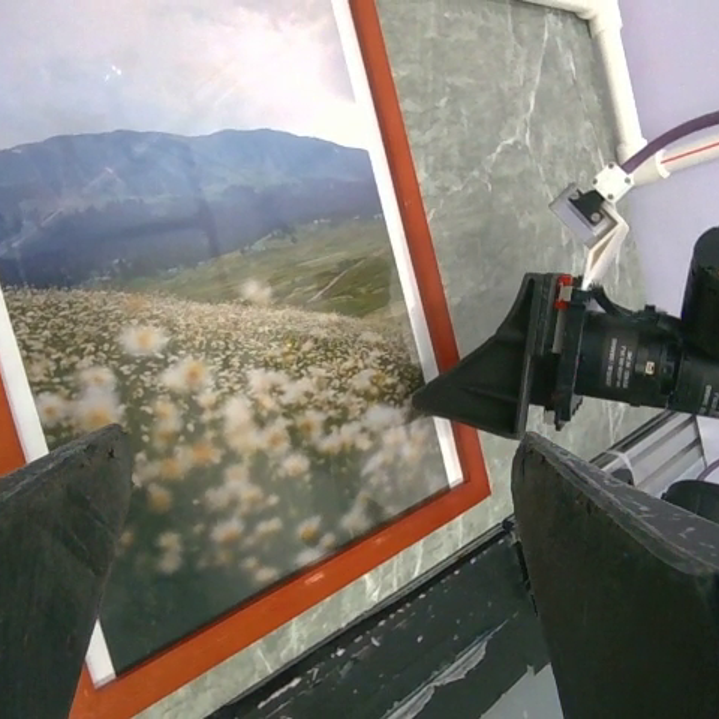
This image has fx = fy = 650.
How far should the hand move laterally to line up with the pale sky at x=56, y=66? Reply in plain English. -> The side-to-side move that centers the gripper on the pale sky is 15.2 cm to the left.
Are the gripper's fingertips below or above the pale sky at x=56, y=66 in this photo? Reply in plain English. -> In the photo, the gripper's fingertips are below the pale sky at x=56, y=66.
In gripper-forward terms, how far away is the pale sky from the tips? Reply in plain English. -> To be level with the pale sky, the gripper must still advance 25.6 cm.
